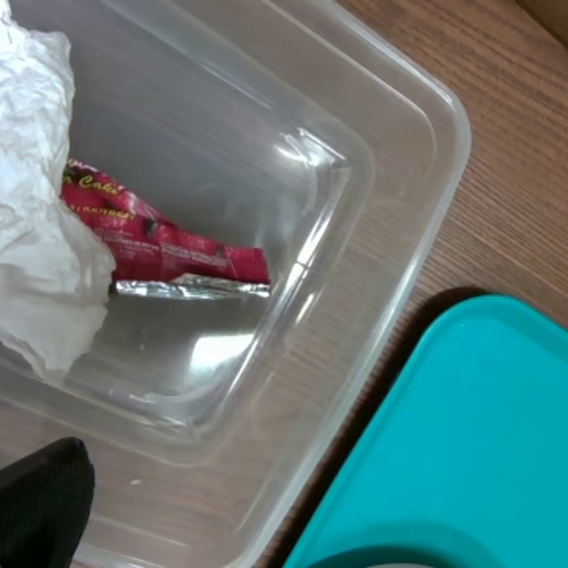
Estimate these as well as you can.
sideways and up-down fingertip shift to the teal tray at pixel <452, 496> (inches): right 2.7 and down 7.1
